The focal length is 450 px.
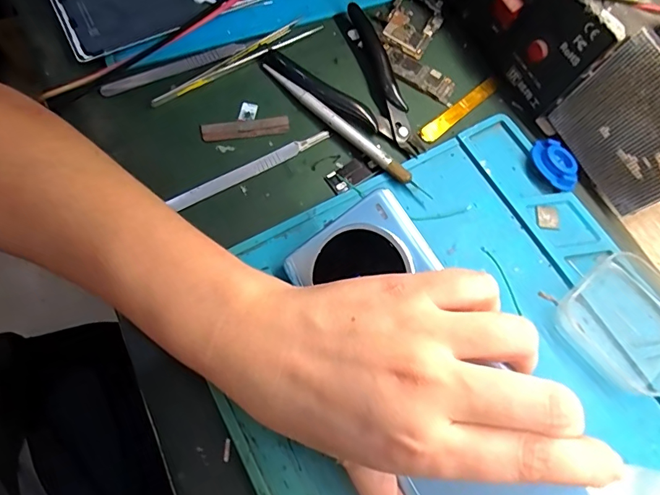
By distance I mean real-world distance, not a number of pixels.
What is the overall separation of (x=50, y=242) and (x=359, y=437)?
0.16 meters

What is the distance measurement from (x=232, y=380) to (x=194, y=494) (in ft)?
0.25

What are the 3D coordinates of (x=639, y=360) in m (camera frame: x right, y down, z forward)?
(0.169, 0.061, 0.267)

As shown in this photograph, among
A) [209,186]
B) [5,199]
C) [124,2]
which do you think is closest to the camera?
[5,199]

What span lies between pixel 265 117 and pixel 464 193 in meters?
0.14

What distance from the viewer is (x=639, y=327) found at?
0.28 metres

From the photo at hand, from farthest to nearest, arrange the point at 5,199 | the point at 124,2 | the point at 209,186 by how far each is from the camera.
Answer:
the point at 124,2, the point at 209,186, the point at 5,199

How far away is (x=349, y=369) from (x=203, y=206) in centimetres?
14.5

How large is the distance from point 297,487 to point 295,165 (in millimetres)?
181

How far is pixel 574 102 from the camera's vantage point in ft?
0.94

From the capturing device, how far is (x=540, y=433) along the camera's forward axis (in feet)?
0.59

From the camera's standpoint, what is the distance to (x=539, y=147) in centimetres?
30.2

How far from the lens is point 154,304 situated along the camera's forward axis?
19.6 cm

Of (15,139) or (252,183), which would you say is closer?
(15,139)

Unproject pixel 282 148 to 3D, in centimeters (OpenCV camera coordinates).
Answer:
(-3.2, -6.6, 29.0)

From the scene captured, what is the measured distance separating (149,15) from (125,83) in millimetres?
59

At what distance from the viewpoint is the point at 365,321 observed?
19.5 cm

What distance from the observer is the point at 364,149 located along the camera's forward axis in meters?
0.29

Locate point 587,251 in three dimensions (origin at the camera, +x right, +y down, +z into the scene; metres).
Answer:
(0.156, 0.001, 0.288)

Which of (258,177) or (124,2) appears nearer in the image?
(258,177)

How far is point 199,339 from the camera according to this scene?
0.19 metres

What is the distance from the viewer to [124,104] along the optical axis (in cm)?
29.2
